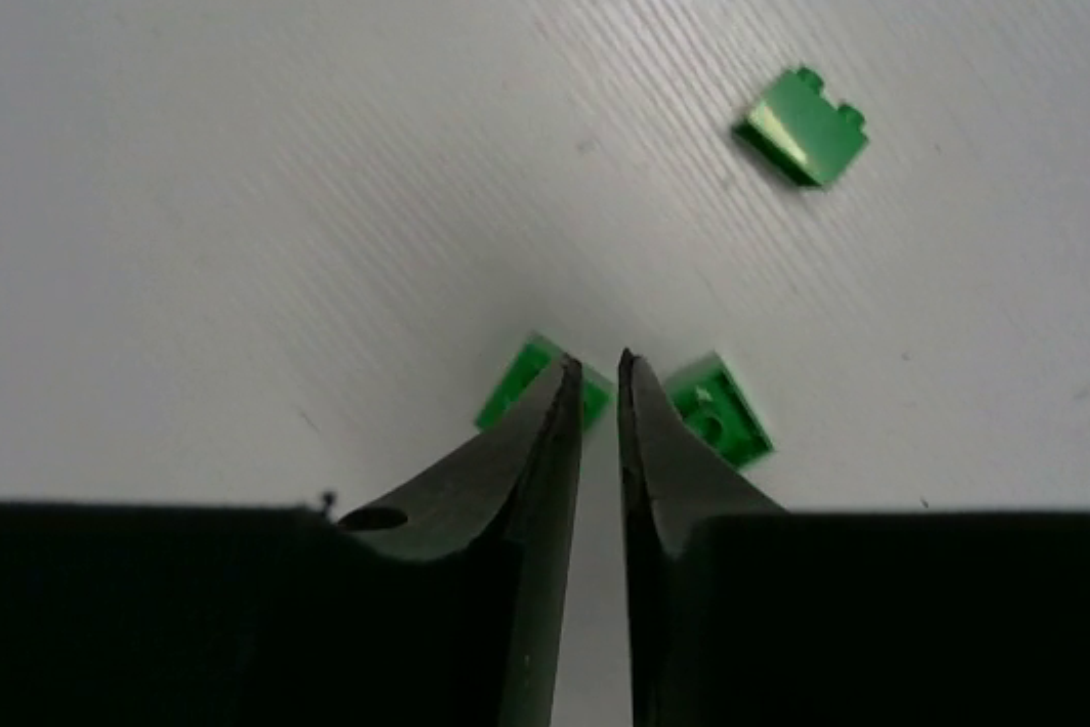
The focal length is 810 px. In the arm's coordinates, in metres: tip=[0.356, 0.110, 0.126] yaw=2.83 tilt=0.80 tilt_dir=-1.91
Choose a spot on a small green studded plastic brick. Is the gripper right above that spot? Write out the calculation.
Small green studded plastic brick: pixel (502, 398)
Where the gripper would land: (606, 301)
Error right in the image: about -0.013 m
Error up in the image: about 0.002 m
Image right, in the arm's axes = (cos(yaw), sin(yaw)) = (cos(2.83), sin(2.83)) = (-0.952, 0.307)
Image up, in the arm's axes = (-sin(yaw), cos(yaw)) = (-0.307, -0.952)
Move = error right * image right + error up * image up = -0.013 * (-0.952, 0.307) + 0.002 * (-0.307, -0.952) = (0.012, -0.006) m
New position = tip + move = (0.356, 0.110) + (0.012, -0.006) = (0.368, 0.104) m
Length of the move = sqrt(0.012^2 + (-0.006)^2) = 0.013 m
Lined up (within 0.02 m)? 0.013 < 0.02, so yes
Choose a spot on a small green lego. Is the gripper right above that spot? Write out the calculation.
Small green lego: pixel (808, 136)
Where the gripper would land: (606, 301)
Error right in the image: about 0.057 m
Error up in the image: about 0.051 m
Image right, in the arm's axes = (cos(yaw), sin(yaw)) = (cos(2.83), sin(2.83)) = (-0.952, 0.307)
Image up, in the arm's axes = (-sin(yaw), cos(yaw)) = (-0.307, -0.952)
Move = error right * image right + error up * image up = 0.057 * (-0.952, 0.307) + 0.051 * (-0.307, -0.952) = (-0.070, -0.031) m
New position = tip + move = (0.356, 0.110) + (-0.070, -0.031) = (0.286, 0.079) m
Length of the move = sqrt((-0.070)^2 + (-0.031)^2) = 0.077 m
Lined up (within 0.02 m)? 0.077 >= 0.02, so no
